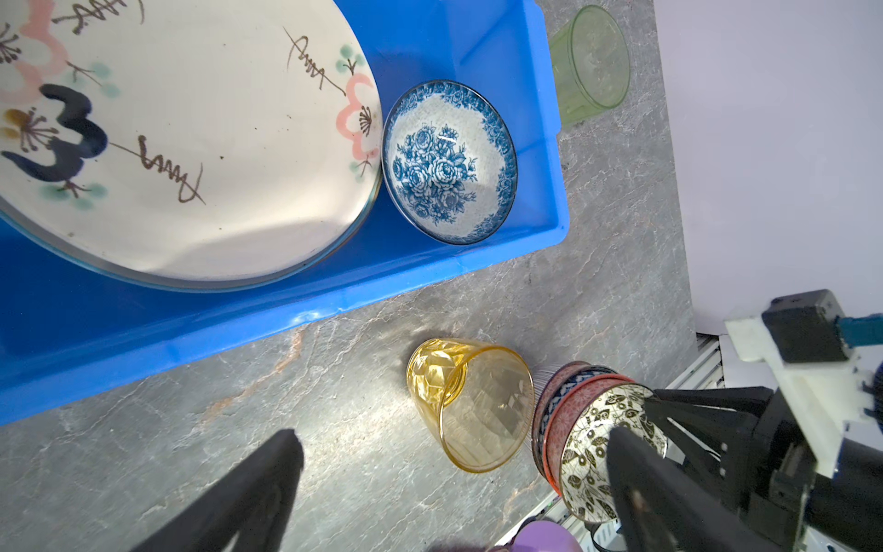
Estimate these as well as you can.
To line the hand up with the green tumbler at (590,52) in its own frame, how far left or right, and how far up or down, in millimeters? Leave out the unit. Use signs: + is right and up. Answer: (+128, +125)
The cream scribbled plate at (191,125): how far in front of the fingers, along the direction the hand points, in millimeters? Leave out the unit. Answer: 141
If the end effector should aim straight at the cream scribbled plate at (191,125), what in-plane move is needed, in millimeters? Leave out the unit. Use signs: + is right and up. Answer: (-149, +77)
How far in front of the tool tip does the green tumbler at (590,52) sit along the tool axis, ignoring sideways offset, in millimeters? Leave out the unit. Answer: 258
